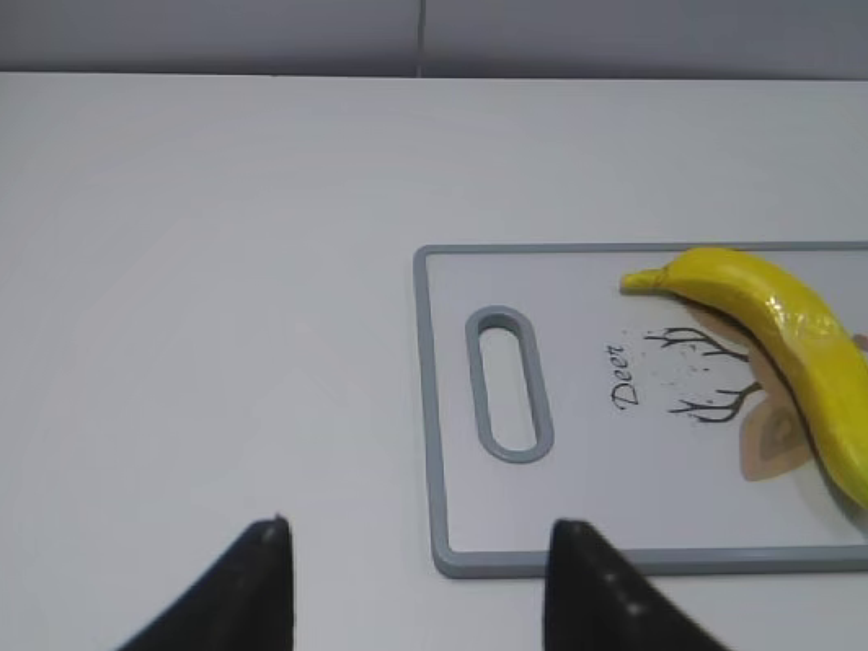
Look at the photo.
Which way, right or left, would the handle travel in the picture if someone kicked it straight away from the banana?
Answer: left
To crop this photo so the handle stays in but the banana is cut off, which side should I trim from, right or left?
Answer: right
